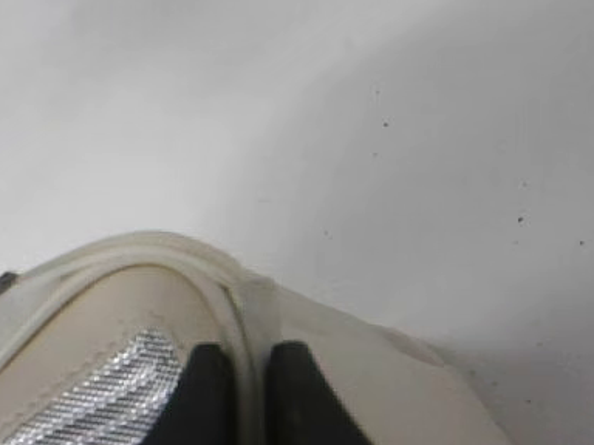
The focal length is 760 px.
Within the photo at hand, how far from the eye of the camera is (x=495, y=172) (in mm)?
214

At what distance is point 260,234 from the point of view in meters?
0.242

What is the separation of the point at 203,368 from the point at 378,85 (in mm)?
150

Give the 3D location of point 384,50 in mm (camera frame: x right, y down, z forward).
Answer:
(27, -53, 237)

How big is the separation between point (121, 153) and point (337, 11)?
0.302 feet

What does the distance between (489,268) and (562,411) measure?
4.1cm

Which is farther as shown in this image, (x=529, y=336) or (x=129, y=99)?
(x=129, y=99)

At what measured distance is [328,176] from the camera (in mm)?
236

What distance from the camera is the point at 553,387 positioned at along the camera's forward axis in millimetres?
195

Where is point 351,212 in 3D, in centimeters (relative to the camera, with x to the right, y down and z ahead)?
(1.7, -0.3, 23.0)

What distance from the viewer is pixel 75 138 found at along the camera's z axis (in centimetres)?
28.7

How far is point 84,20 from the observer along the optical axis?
0.299 m

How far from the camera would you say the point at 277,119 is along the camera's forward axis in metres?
0.249

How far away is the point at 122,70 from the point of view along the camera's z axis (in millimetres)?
284

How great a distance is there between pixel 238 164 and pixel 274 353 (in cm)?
14.6

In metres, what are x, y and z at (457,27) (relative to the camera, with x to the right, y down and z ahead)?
(0.047, -0.057, 0.229)

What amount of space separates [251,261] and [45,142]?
4.24 inches

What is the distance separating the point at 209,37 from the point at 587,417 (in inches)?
6.76

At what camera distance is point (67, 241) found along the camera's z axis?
277mm
